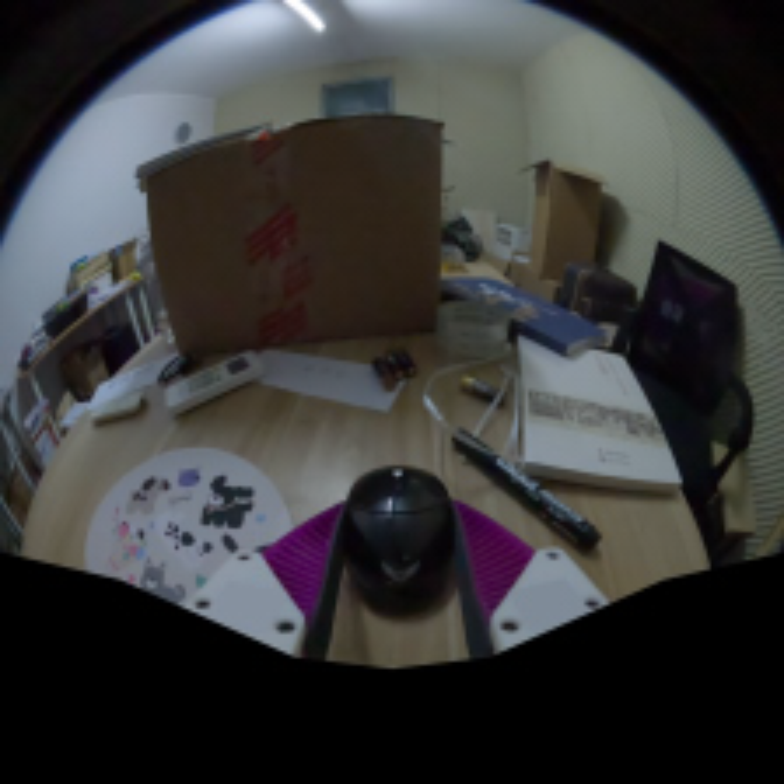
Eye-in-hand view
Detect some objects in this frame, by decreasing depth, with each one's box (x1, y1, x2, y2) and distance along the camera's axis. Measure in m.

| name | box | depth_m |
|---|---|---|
| cardboard box | [528, 161, 606, 280] | 1.489 |
| blue book | [441, 276, 606, 357] | 0.390 |
| white paper sheet | [259, 350, 406, 413] | 0.341 |
| white remote control | [164, 354, 262, 416] | 0.341 |
| cardboard box | [140, 116, 441, 354] | 0.335 |
| battery | [462, 374, 500, 402] | 0.312 |
| white book | [518, 336, 682, 494] | 0.253 |
| round white mouse pad | [84, 448, 290, 602] | 0.181 |
| black marker pen | [452, 427, 602, 550] | 0.181 |

